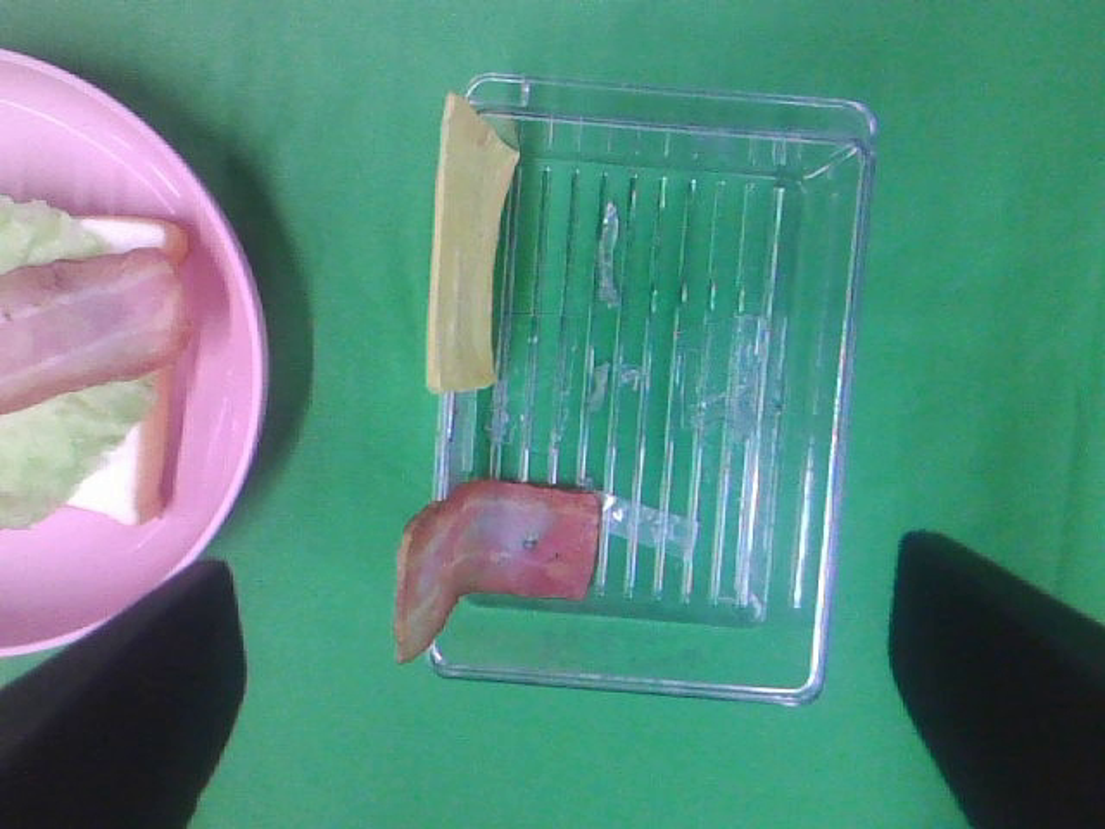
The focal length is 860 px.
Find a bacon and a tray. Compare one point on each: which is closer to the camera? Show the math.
Bacon: at (94, 320), depth ≈ 29.7 cm
Tray: at (681, 266), depth ≈ 32.7 cm
Compare the depths: 29.7 < 32.7
Closer: bacon
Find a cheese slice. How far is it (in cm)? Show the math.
Location: (477, 163)
Opposite edges: (454, 390), (481, 119)
Apparent size = √((481 − 454)² + (390 − 119)²) = 272 px
Actual size ≈ 8.6 cm
Depth = focal length × actual size / apparent size = 860 × 8.6 / 272 = 27.2 cm
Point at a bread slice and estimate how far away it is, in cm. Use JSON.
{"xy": [125, 491], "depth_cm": 30.7}
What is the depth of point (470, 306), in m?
0.290
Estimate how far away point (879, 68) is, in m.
0.324
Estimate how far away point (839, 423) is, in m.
0.332
